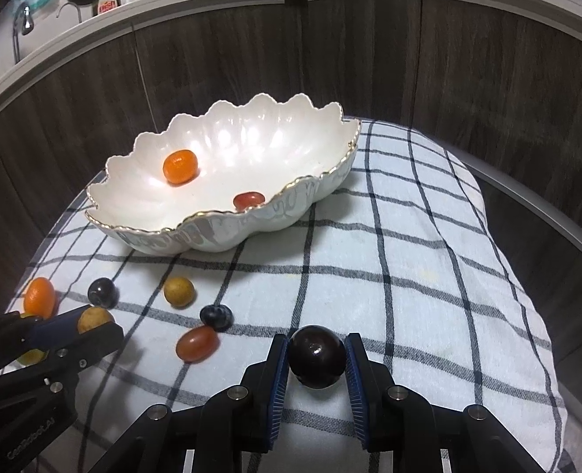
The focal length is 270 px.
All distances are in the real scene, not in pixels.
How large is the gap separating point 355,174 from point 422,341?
202mm

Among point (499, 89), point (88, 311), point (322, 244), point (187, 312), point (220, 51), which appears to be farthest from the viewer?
point (220, 51)

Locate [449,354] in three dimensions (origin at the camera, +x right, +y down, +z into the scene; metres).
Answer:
(0.095, 0.069, 0.132)

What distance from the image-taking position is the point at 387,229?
22.2 centimetres

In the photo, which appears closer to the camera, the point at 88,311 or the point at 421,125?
the point at 88,311

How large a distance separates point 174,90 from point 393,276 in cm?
64.3

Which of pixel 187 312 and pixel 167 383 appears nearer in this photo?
pixel 167 383

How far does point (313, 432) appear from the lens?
11.5cm

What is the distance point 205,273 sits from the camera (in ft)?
0.694

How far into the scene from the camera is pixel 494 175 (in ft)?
1.302

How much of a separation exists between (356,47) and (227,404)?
2.265 ft

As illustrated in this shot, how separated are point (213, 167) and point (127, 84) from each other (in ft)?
1.331

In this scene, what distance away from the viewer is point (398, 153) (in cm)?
32.3

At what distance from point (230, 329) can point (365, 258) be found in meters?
0.112

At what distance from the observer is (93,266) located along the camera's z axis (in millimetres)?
234

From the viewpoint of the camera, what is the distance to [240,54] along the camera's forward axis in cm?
58.6

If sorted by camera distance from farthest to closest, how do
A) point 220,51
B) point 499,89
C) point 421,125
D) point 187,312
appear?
point 220,51, point 421,125, point 499,89, point 187,312

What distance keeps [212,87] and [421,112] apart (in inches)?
19.59

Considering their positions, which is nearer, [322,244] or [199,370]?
[199,370]

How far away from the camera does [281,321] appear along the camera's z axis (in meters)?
0.171

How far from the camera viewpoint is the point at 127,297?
0.660ft

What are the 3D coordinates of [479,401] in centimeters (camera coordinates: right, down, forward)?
(10.6, 9.2, 10.5)

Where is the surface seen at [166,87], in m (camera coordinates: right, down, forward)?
(-0.302, -0.364, 0.532)
